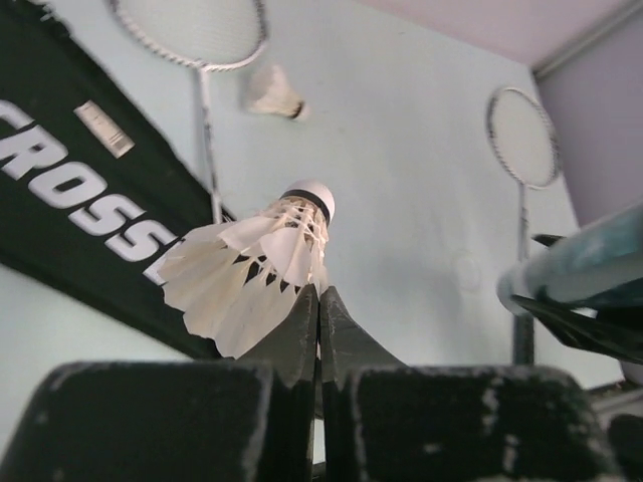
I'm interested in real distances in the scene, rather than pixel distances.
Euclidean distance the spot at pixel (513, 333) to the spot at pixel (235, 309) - 58 cm
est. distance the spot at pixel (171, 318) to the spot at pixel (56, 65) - 29 cm
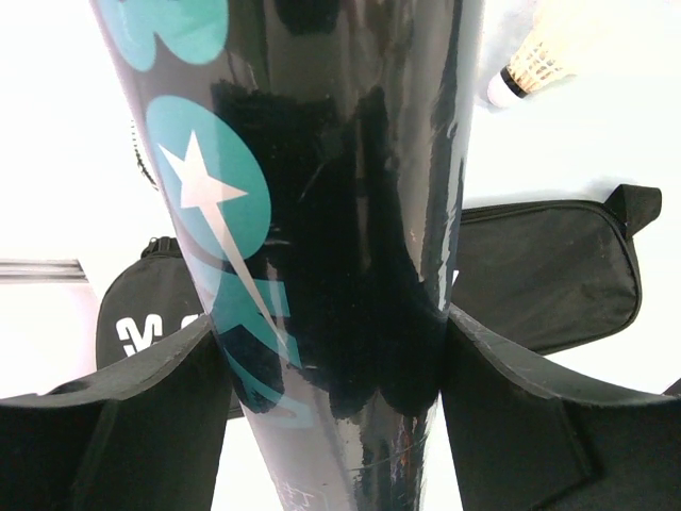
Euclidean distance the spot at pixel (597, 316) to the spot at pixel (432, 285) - 23 cm
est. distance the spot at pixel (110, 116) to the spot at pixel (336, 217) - 70 cm
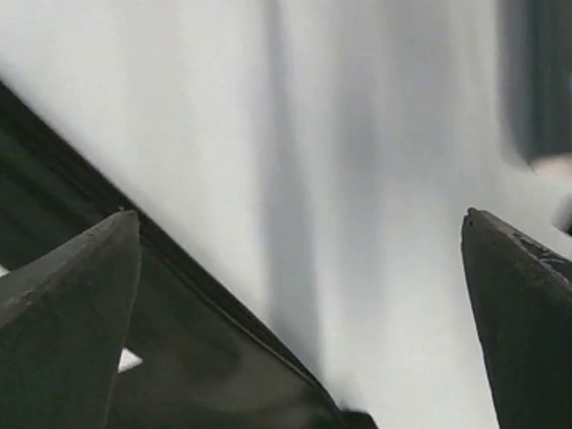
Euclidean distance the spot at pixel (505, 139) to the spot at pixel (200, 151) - 21 cm
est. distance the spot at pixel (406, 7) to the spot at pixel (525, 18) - 11 cm
